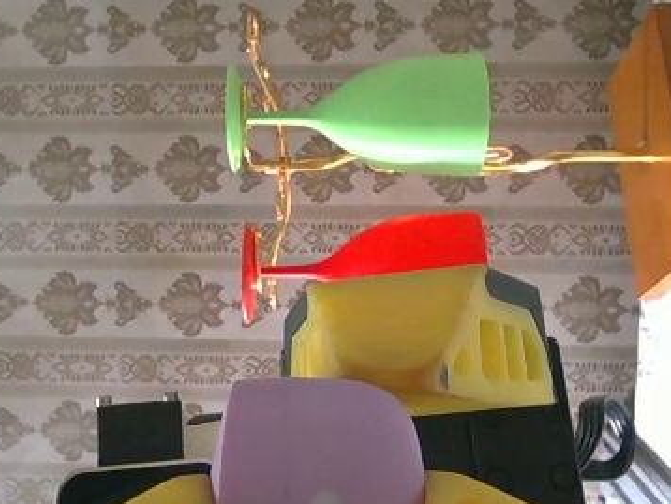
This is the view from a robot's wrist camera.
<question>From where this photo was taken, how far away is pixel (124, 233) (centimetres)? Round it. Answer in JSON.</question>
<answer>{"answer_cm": 76}</answer>
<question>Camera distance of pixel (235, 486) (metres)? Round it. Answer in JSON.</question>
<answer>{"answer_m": 0.08}</answer>
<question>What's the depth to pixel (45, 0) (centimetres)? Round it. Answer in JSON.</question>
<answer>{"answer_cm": 73}</answer>
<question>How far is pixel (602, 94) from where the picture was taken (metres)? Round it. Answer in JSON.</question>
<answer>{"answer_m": 0.72}</answer>
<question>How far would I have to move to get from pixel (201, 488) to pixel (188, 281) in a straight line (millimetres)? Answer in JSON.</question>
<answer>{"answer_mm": 688}</answer>
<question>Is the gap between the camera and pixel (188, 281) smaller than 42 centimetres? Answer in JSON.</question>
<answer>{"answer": false}</answer>
